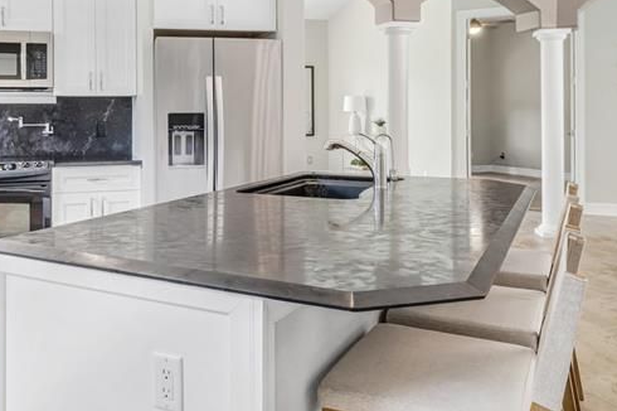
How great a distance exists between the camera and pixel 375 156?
2.44 meters

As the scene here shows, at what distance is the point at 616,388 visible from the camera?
3114 millimetres

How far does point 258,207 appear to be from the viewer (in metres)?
2.08

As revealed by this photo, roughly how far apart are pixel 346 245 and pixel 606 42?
7.41 m

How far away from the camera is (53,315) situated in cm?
141

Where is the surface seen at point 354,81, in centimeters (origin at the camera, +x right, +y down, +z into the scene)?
(66, -186, 954)

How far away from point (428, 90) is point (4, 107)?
5642 millimetres

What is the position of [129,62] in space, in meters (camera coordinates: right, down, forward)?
(-1.32, -1.04, 4.48)

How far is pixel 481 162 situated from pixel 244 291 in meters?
10.6

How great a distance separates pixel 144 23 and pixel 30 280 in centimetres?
326

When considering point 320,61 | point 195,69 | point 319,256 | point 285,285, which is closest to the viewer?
point 285,285

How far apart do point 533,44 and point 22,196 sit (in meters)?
8.68

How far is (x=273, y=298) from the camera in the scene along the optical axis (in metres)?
1.14

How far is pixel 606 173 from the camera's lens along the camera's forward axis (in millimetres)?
7959

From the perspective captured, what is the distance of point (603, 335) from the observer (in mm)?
3811

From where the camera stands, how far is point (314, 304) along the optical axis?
1.12m

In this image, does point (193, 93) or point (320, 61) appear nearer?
point (193, 93)

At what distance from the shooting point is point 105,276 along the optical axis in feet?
4.39

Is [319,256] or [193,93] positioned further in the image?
[193,93]

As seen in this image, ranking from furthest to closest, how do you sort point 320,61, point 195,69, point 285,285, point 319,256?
point 320,61, point 195,69, point 319,256, point 285,285

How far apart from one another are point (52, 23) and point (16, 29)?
24 cm

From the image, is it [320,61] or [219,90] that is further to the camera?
[320,61]

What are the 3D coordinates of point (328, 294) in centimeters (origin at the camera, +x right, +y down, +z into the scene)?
(3, 15, 112)
